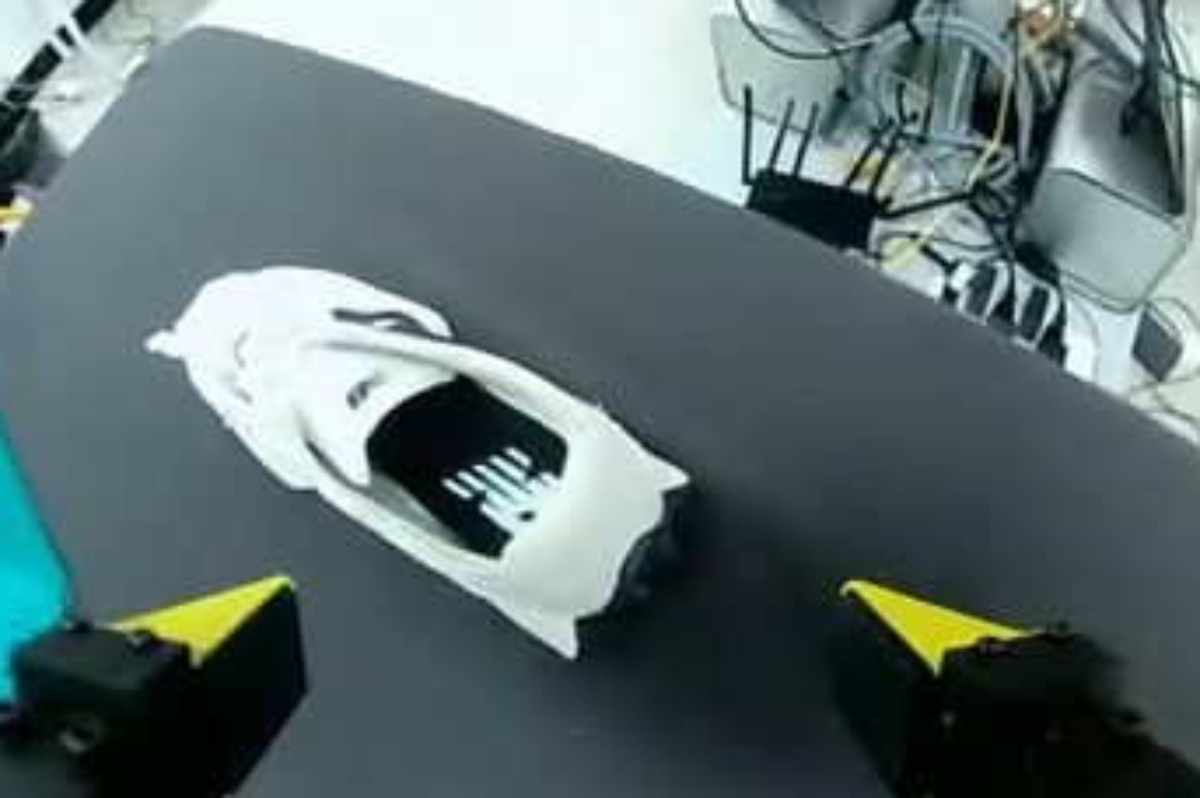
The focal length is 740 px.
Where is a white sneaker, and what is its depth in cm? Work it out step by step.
Pixel: (460, 456)
Endpoints: (364, 523), (471, 350)
Span in the image = √((471 − 364)² + (523 − 350)²) = 203 px
Physical span ≈ 7.7 cm
Depth = focal length × physical span ÷ span in the image = 740 × 7.7 ÷ 203 = 28.1 cm
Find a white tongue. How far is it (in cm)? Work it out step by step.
Pixel: (351, 390)
Endpoints: (316, 445), (392, 354)
Span in the image = √((392 − 316)² + (445 − 354)²) = 119 px
Physical span ≈ 4.5 cm
Depth = focal length × physical span ÷ span in the image = 740 × 4.5 ÷ 119 = 28.0 cm
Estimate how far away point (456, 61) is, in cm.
165.5
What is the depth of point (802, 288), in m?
0.34
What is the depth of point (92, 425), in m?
0.43
